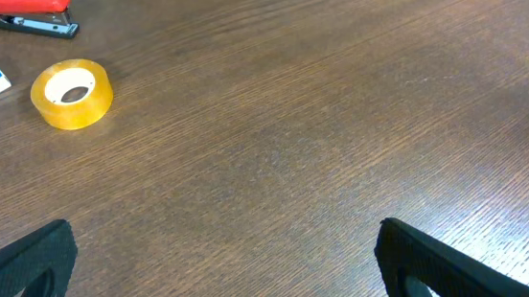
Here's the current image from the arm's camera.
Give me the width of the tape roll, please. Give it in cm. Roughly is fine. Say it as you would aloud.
five centimetres
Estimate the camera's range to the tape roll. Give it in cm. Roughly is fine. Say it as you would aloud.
twenty-two centimetres
